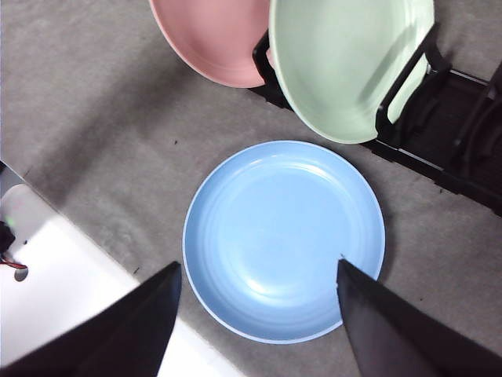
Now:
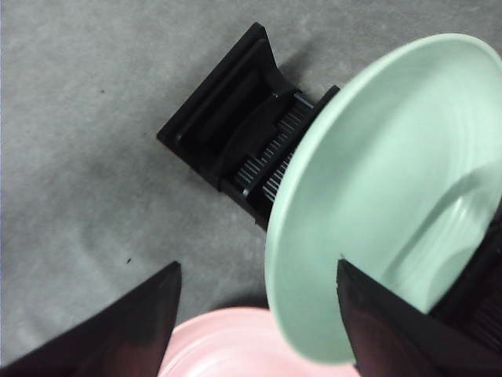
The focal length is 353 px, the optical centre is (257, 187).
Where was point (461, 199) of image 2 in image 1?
[403, 44]
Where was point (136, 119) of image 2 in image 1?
[171, 51]
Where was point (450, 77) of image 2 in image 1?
out of view
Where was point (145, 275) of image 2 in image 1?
[189, 149]
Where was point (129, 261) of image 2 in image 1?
[176, 142]
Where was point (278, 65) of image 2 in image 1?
out of view
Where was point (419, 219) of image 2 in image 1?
[376, 61]
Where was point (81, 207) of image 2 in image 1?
[136, 115]
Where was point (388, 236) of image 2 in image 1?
[355, 68]
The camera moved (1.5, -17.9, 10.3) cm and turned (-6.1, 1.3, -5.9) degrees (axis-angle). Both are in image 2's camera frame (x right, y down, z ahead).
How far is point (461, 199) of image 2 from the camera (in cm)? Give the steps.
Match in image 1: (403, 44)
Lens distortion: small
Corrected for the turn = (403, 44) rotated by (6.1, -1.3, 5.9) degrees = (417, 16)
Disparity in y = 16 - 199 = -183 px
Pixels from centre = 16 - 187 = -171 px
Depth = (focal length * move down - pixels from centre * move ahead) / disparity = (353 * (-17.9) - (-171) * 10.3) / (-183) = (-6318.7 - (-1761.3)) / (-183) = -4557.4 / (-183) = 24.9 cm
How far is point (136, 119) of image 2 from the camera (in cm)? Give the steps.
Match in image 1: (171, 51)
Lens distortion: small
Corrected for the turn = (171, 51) rotated by (6.1, -1.3, 5.9) degrees = (175, -4)
Disparity in y = -4 - 119 = -123 px
Pixels from centre = -4 - 187 = -191 px
Depth = (focal length * move down - pixels from centre * move ahead) / disparity = (353 * (-17.9) - (-191) * 10.3) / (-123) = (-6318.7 - (-1967.3)) / (-123) = -4351.4 / (-123) = 35.4 cm
